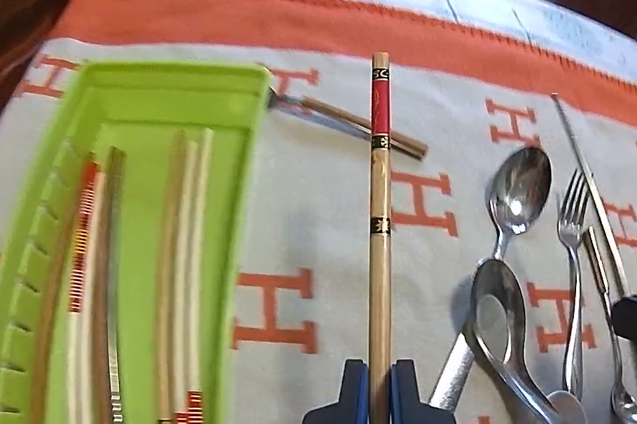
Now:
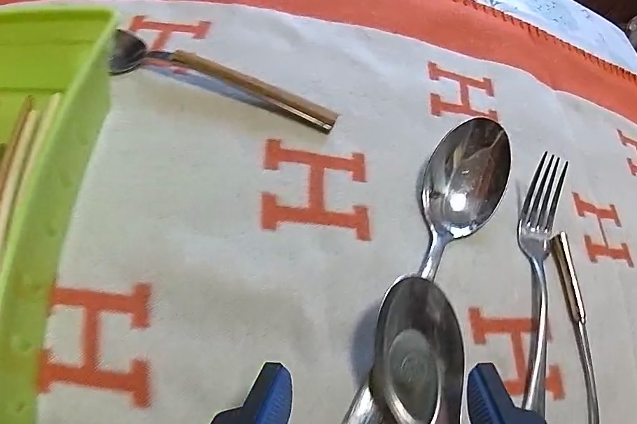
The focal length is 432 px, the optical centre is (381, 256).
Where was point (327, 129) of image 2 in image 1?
[421, 156]
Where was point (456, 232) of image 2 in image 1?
[515, 229]
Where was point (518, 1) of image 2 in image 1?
[550, 31]
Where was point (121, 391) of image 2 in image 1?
[296, 343]
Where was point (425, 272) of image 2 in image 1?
[497, 256]
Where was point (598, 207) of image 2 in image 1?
[619, 207]
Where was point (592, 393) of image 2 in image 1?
[616, 345]
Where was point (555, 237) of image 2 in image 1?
[585, 231]
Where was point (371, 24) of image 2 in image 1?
[439, 69]
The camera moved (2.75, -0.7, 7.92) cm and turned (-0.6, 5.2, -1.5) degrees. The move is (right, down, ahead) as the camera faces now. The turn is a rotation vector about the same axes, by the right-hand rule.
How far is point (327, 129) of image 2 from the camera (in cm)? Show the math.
Same point in image 1: (421, 156)
Lens distortion: small
Without the rotation = (421, 156) rotated by (0.6, -5.2, 1.5) degrees = (384, 152)
Parallax in x = 384 - 327 = 57 px
Pixels from centre = 384 - 381 = 3 px
Depth = (focal length · move right - pixels from centre · move ahead) / parallax = (432 · 2.75 - 3 · 7.92) / 57 = (1188 - 23.76) / 57 = 1164.24 / 57 = 20.4 cm
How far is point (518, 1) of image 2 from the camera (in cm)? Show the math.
Same point in image 1: (550, 31)
Lens distortion: too large to triangulate
Depth by eye ≈ 35.3 cm
